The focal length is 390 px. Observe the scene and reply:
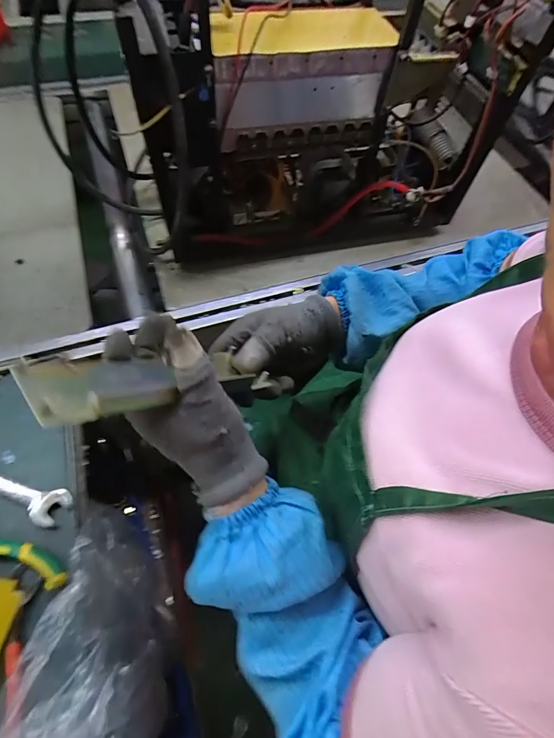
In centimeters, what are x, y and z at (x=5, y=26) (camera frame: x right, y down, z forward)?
(-56.7, -71.8, 76.5)

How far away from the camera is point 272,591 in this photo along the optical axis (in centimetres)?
25.0

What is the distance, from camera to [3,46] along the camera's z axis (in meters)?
0.787

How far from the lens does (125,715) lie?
327 millimetres

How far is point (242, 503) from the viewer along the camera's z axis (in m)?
0.270

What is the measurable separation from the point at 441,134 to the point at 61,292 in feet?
1.971

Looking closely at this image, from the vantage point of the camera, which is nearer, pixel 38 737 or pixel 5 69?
pixel 38 737

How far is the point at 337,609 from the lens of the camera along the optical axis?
27.1 centimetres

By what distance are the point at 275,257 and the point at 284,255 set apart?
1.4cm

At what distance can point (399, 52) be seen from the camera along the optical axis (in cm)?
41.4

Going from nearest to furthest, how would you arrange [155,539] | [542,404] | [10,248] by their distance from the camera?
[542,404] → [10,248] → [155,539]

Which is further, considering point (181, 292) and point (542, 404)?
point (181, 292)

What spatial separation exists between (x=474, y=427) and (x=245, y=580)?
6.59 inches

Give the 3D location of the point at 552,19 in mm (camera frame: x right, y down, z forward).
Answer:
(305, -389, 410)

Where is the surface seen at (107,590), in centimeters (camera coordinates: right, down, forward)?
(-16.1, 20.9, 37.6)

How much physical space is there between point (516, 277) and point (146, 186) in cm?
56.8

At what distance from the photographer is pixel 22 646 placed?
1.103 feet

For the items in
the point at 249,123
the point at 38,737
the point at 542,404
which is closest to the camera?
the point at 542,404

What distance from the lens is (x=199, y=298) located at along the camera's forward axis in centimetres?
54.4

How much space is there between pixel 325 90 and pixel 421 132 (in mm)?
195

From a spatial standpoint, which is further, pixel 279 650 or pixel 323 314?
pixel 323 314

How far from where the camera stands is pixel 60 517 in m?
0.387

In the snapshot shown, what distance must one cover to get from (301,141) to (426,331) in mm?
333
